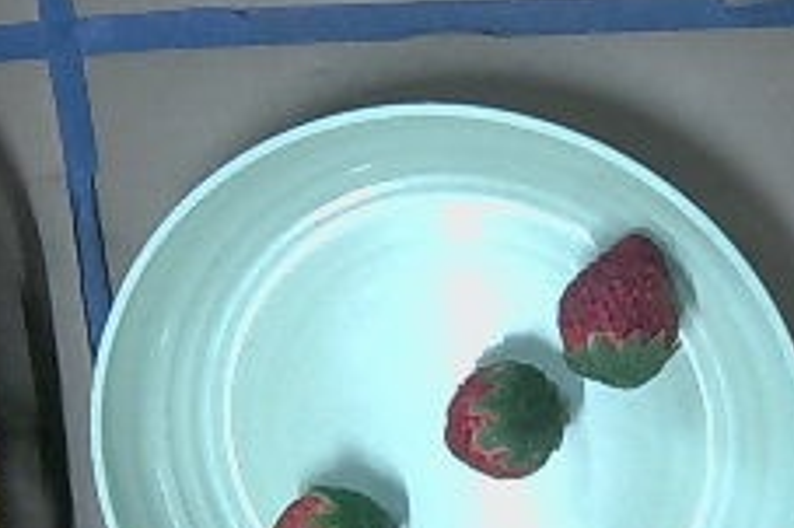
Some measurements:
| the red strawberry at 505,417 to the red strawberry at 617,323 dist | 4.1 centimeters |
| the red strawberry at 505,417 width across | 2.9 centimeters |
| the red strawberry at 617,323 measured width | 3.3 centimeters |
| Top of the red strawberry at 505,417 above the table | 3.6 centimeters |
